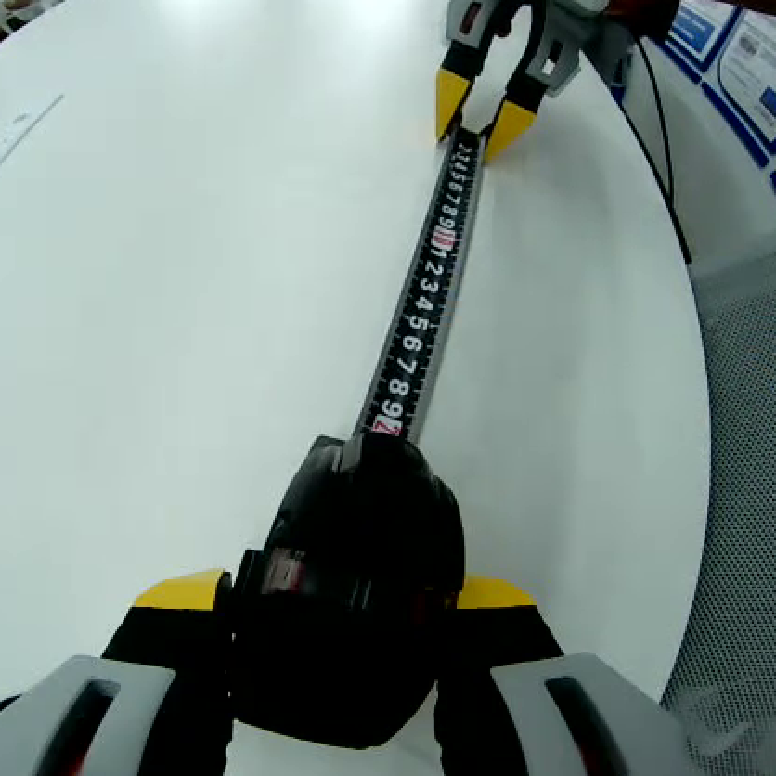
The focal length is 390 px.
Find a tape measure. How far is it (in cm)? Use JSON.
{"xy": [396, 403], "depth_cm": 16.2}
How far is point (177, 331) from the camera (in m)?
0.17
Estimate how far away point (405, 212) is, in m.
0.20
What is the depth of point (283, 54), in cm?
25.7
